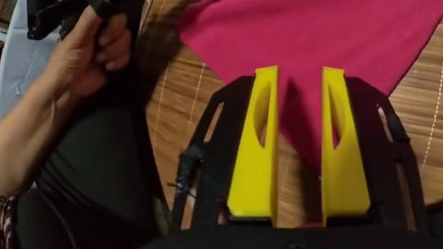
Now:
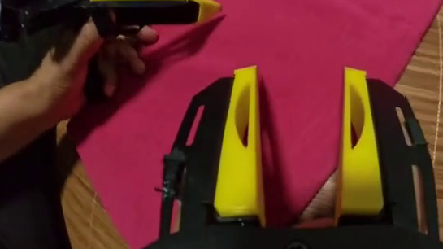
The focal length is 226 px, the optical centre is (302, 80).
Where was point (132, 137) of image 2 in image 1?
[230, 53]
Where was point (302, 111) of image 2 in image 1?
[388, 4]
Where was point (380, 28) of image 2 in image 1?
out of view
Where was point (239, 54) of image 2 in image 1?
out of view
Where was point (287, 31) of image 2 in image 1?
out of view
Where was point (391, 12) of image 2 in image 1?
out of view
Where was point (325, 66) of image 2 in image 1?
out of view
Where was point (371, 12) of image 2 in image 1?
out of view
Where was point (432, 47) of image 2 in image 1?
out of view
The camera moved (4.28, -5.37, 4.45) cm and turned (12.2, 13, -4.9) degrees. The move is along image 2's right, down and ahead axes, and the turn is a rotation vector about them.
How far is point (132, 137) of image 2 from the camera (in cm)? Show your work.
Same point in image 1: (230, 53)
Lens distortion: too large to triangulate
Estimated depth ~ 22.0 cm
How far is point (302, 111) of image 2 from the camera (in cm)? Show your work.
Same point in image 1: (388, 4)
Lens distortion: too large to triangulate
Estimated depth ~ 21.2 cm
